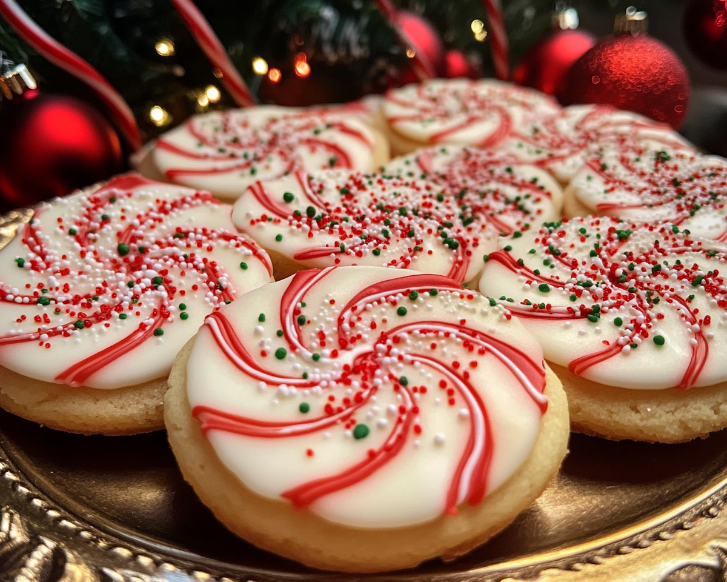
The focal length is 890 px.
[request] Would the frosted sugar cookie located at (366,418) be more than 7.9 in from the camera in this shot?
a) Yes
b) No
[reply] b)
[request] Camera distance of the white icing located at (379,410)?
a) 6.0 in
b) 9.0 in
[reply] a)
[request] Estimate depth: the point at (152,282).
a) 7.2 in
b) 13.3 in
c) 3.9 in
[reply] a)
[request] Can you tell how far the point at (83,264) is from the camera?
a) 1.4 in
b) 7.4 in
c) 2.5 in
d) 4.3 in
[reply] b)
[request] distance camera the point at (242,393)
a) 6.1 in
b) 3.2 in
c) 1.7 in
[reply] a)
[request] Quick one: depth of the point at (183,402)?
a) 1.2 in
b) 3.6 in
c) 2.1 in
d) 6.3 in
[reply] d)
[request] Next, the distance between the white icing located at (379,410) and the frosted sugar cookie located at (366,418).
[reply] 0.1 in
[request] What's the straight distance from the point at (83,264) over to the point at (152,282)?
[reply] 0.7 in
